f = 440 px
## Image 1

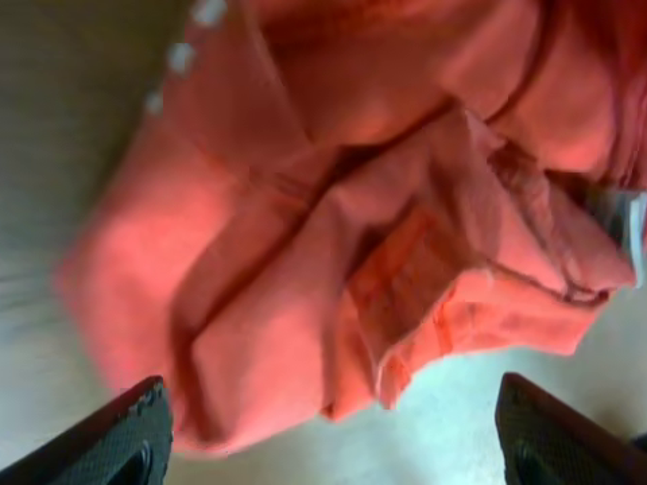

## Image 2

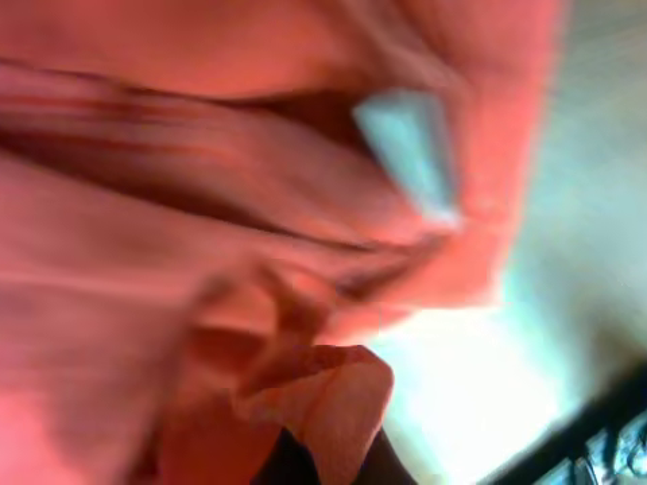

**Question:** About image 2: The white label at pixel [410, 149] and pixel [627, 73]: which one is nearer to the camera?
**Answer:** Should be the white label at pixel [410, 149].

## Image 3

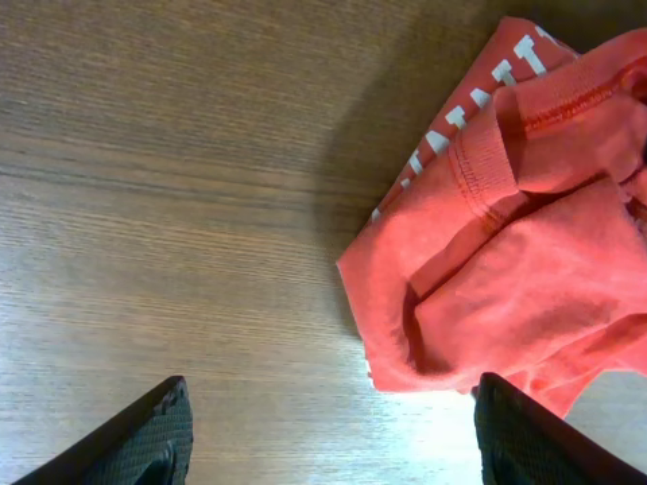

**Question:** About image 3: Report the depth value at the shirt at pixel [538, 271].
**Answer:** Estimated at 208 millimeters.

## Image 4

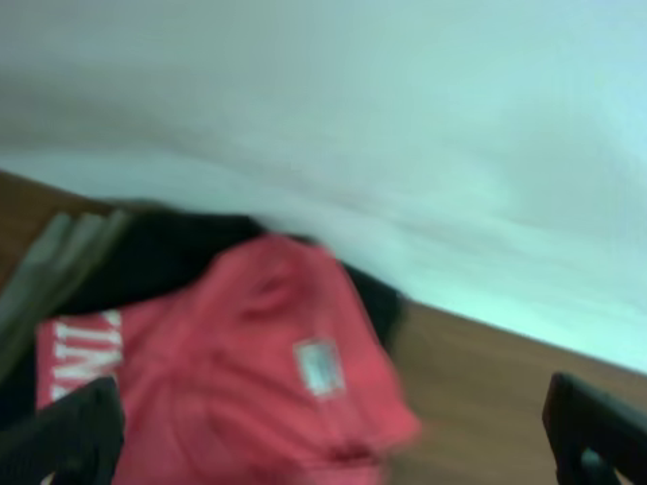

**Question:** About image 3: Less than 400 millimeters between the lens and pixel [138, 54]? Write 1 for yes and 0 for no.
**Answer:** 1

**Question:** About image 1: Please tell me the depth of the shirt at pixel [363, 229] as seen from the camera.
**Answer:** Somewhere near 142 millimeters.

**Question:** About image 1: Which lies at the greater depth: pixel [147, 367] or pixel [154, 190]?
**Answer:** I'd go with pixel [147, 367].

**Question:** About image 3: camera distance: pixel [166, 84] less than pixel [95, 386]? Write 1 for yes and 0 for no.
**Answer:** 1

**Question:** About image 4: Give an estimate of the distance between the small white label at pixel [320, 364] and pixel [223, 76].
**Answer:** ~204 millimeters

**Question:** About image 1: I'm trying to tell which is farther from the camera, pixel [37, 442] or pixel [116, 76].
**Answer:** That's pixel [37, 442].

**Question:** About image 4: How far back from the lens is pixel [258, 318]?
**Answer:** Somewhere near 325 millimeters.

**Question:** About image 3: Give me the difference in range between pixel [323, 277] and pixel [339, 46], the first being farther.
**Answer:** Just about 47 millimeters.

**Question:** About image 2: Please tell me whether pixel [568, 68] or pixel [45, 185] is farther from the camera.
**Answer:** Pixel [568, 68] lies farther out.

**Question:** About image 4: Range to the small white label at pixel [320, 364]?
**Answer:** Roughly 312 millimeters.

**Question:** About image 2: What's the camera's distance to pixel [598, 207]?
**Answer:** Depth: 263 millimeters.

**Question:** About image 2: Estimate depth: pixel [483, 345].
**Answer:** 269 millimeters from the camera.

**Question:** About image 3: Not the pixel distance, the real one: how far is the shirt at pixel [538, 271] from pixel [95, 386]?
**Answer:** Looks like 250 millimeters.

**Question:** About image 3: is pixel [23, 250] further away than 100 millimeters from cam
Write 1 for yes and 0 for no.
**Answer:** 1

